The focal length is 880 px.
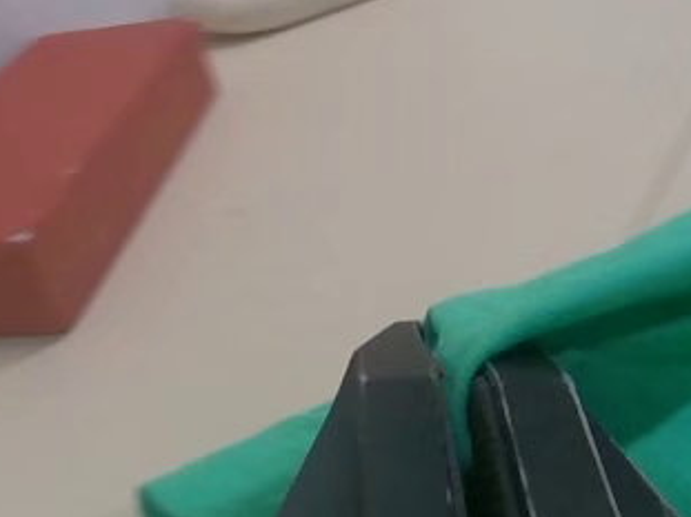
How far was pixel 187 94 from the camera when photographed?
51.7 centimetres

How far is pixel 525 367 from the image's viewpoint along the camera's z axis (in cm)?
7.8

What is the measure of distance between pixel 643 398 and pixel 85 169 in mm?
340

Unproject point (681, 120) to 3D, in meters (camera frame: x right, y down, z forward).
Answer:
(0.160, -0.066, 0.421)

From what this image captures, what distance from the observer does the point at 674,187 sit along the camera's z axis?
37.6 cm

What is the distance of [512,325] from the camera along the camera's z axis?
0.08m

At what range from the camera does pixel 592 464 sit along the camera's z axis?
68 millimetres

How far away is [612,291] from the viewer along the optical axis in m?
0.09

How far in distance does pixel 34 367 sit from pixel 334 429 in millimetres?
325

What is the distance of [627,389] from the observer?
92mm

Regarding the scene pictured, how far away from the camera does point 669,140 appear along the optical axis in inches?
16.06

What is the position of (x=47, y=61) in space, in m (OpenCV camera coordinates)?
(-0.180, -0.119, 0.531)

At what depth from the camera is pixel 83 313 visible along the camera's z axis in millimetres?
394

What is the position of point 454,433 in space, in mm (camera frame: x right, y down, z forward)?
(9, 15, 76)
